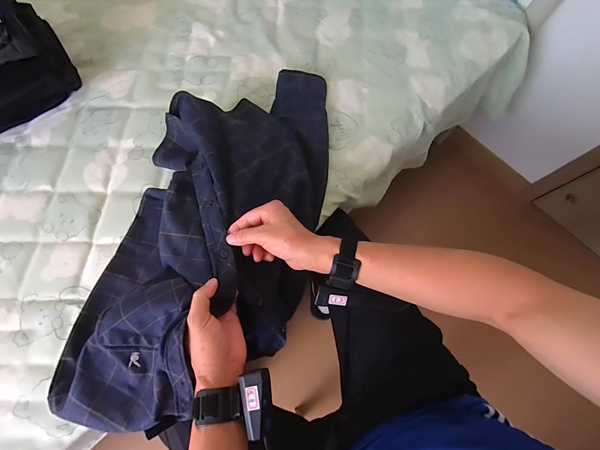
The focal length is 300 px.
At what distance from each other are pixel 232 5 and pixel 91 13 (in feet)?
1.17

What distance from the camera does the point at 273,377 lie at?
3.295 ft

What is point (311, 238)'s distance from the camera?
0.40 metres

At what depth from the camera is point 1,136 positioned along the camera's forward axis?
2.112ft

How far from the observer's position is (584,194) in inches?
39.65

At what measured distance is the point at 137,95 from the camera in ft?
2.24

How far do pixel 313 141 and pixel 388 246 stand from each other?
0.32m

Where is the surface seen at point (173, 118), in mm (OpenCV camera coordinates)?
(-236, -197, 550)

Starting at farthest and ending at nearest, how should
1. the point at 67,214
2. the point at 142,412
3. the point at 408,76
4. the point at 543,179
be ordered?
1. the point at 543,179
2. the point at 408,76
3. the point at 67,214
4. the point at 142,412

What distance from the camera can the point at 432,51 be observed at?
709 millimetres

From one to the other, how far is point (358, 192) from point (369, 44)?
1.278 feet

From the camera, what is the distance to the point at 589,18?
2.190 ft

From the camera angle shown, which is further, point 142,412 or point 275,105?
point 275,105

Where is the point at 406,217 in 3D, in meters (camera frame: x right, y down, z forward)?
(0.601, -0.040, 1.669)

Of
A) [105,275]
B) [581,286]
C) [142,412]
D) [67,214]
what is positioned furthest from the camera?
[581,286]

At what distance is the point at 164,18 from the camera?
75.3 centimetres

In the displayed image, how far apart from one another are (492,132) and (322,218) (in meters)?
0.96

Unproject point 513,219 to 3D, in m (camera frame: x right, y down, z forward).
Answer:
(0.962, -0.027, 1.338)

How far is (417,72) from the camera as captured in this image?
680mm

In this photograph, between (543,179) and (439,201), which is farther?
(439,201)

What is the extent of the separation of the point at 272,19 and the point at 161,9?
0.29 meters

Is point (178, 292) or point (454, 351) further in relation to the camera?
point (454, 351)

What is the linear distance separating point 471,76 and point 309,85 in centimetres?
38.6
